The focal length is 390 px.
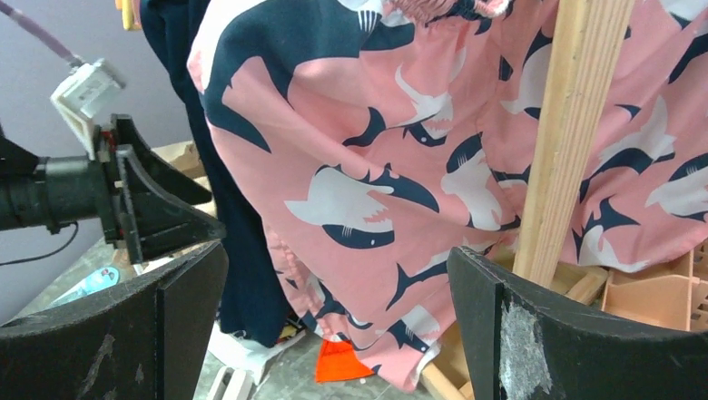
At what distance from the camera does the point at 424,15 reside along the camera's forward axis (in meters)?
0.207

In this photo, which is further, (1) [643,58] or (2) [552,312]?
(1) [643,58]

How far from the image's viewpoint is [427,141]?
0.313 m

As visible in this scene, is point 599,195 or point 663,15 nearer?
point 663,15

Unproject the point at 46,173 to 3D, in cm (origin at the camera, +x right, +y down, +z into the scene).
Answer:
(-22.1, -1.9, 28.0)

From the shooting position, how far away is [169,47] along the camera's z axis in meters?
0.266

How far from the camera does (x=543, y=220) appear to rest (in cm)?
29.4

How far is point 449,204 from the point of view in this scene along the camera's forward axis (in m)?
0.283

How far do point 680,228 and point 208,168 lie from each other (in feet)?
1.586

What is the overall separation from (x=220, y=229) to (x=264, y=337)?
0.643ft

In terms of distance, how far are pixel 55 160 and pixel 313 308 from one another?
0.274 meters

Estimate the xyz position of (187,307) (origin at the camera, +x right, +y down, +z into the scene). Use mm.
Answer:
(-49, 31, 114)

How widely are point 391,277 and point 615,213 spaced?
289mm

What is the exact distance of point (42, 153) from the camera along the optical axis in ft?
2.265

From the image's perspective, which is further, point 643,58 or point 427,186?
point 643,58

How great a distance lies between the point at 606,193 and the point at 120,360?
19.44 inches

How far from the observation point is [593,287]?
44.2 centimetres

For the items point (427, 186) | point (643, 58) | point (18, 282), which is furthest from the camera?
point (18, 282)

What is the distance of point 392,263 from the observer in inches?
13.09

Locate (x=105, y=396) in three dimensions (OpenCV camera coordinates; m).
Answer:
(-0.049, 0.039, 0.077)

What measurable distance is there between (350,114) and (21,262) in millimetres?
777

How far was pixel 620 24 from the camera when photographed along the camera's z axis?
0.711 feet

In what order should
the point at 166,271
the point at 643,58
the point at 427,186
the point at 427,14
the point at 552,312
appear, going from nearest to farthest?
1. the point at 552,312
2. the point at 166,271
3. the point at 427,14
4. the point at 427,186
5. the point at 643,58
